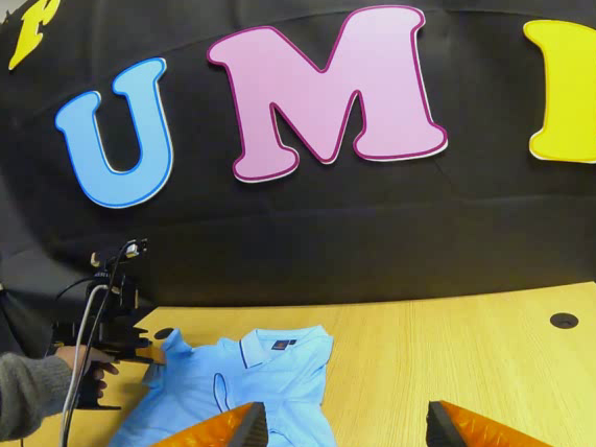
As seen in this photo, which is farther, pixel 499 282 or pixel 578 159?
pixel 499 282

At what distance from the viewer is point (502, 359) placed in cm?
36.5

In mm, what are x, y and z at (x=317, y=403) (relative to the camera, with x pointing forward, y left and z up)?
(372, -19, -260)

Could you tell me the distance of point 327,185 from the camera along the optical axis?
566 millimetres

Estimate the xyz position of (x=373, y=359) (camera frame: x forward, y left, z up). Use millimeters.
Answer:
(455, -110, -231)

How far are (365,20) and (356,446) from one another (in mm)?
672

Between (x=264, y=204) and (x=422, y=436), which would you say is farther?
(x=264, y=204)

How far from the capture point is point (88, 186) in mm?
672

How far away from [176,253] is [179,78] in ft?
1.348

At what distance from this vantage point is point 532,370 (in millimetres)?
320

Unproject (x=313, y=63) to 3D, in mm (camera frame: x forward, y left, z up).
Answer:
(488, -16, 296)

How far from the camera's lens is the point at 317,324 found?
60.9 cm

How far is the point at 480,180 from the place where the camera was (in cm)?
48.9

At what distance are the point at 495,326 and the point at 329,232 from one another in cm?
34.6

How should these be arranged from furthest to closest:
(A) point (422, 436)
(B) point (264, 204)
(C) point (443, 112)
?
(B) point (264, 204) → (C) point (443, 112) → (A) point (422, 436)

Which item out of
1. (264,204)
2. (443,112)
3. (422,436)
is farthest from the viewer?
(264,204)

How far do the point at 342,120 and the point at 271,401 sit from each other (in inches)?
19.26

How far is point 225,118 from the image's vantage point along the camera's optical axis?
0.559 meters

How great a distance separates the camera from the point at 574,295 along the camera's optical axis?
1.480 feet

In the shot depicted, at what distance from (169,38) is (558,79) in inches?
27.03

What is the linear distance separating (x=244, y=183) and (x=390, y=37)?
1.242 ft

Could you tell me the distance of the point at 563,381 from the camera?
27.5cm

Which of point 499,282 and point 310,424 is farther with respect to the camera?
point 499,282
